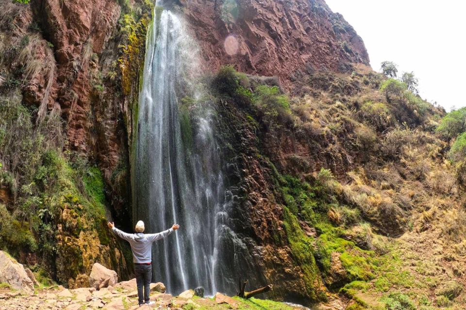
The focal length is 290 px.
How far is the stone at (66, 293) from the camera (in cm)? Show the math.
Edges: (58, 294), (72, 294)
Actual size ≈ 31.2 cm
Size in the image = 72 - 58 = 14 px
Distance = focal length * actual size / size in the image = 290 * 31.2 / 14 = 646.3 cm
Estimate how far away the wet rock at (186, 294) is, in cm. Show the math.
Edges: (178, 296), (194, 293)
Actual size ≈ 43.3 cm
Size in the image = sqrt((194 - 178)^2 + (296 - 293)^2) = 16 px
Distance = focal length * actual size / size in the image = 290 * 43.3 / 16 = 784.8 cm
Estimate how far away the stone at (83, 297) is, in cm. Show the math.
Edges: (75, 297), (92, 297)
Actual size ≈ 34.8 cm
Size in the image = 92 - 75 = 17 px
Distance = focal length * actual size / size in the image = 290 * 34.8 / 17 = 593.6 cm
